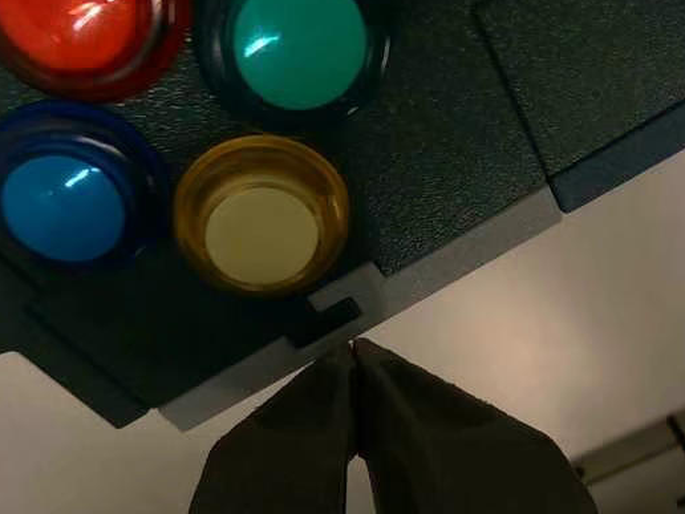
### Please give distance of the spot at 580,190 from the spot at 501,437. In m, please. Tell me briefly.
Estimated: 0.057 m.

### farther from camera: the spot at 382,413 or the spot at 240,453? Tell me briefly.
The farther one is the spot at 382,413.

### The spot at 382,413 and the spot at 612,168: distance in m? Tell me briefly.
approx 0.066 m

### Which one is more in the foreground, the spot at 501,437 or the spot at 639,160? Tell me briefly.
The spot at 501,437.

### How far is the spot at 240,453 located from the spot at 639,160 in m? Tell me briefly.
Roughly 0.094 m in a straight line.

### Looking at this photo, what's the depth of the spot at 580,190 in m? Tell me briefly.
About 0.118 m.

